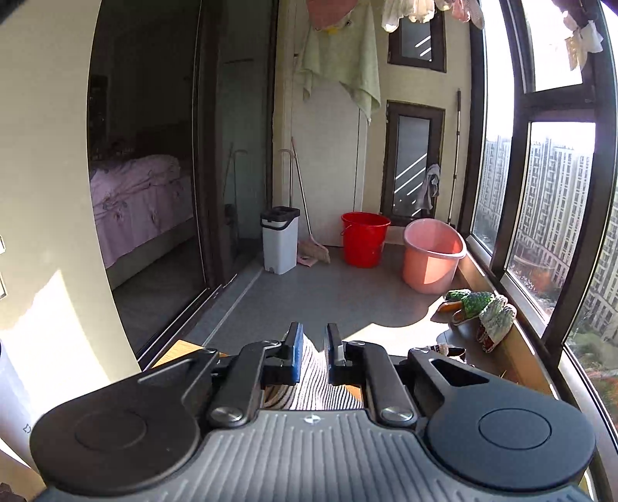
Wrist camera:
To move the pink plastic basin @ (x=433, y=255) away from the middle of the image, do I slide it right or left?

right

Ignoring the half of the frame that the pink plastic basin @ (x=433, y=255) is in, which half remains to look at, right or left?

left

